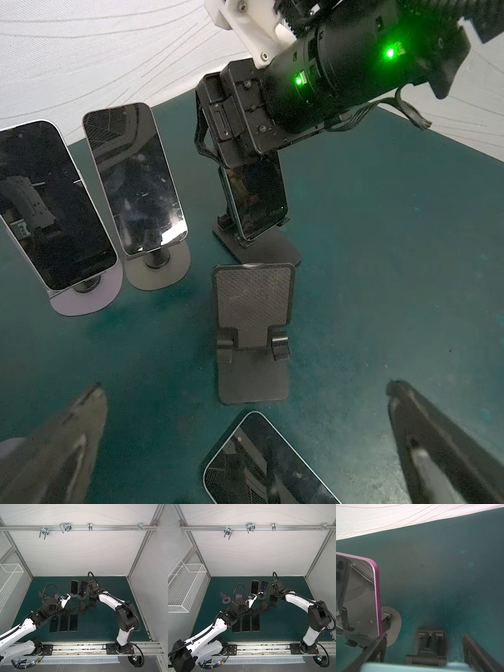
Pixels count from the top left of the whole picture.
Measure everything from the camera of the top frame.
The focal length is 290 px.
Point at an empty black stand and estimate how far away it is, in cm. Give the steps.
Pixel: (253, 327)
Endpoints: (216, 335), (287, 332)
Size in the image = √((287 − 216)² + (335 − 332)²) = 71 px
Physical size ≈ 6.7 cm
Depth = focal length × physical size / size in the image = 290 × 6.7 / 71 = 27.4 cm
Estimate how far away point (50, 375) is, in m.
0.294
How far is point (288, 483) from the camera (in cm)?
24.5
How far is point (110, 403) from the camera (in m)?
0.281
